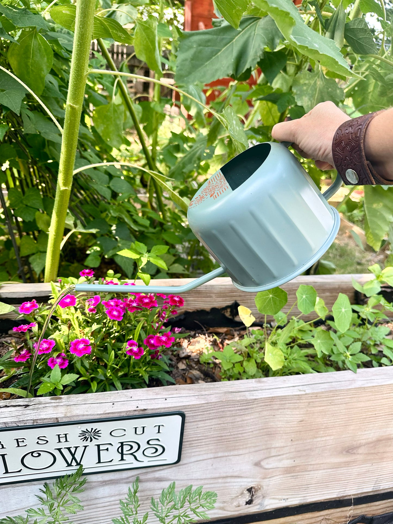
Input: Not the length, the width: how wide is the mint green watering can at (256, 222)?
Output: 125 mm
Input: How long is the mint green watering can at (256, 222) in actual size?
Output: 274 mm
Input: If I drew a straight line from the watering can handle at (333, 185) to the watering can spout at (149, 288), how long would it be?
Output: 222 mm
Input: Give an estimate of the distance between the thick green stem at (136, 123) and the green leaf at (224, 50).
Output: 256 mm
